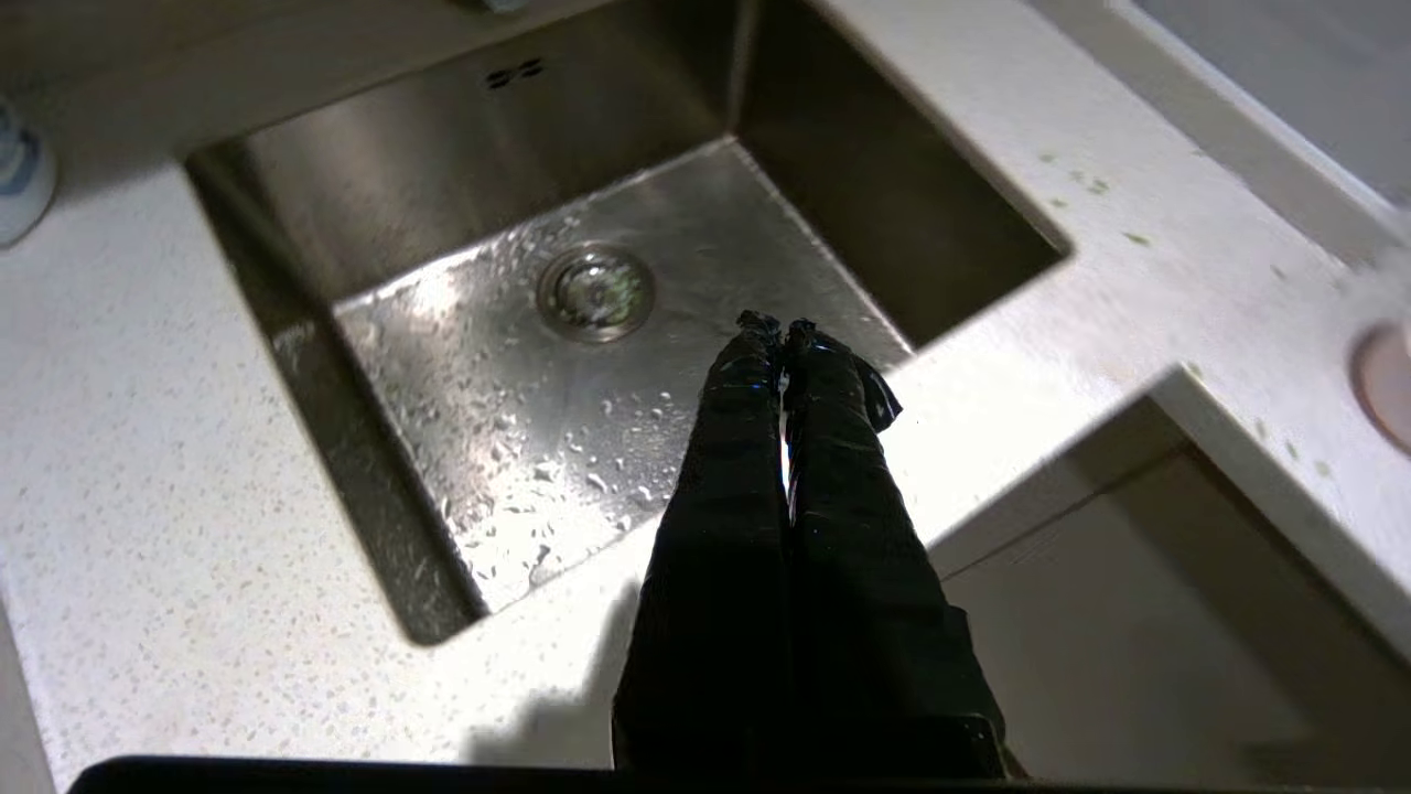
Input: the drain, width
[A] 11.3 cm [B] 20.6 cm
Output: [A] 11.3 cm
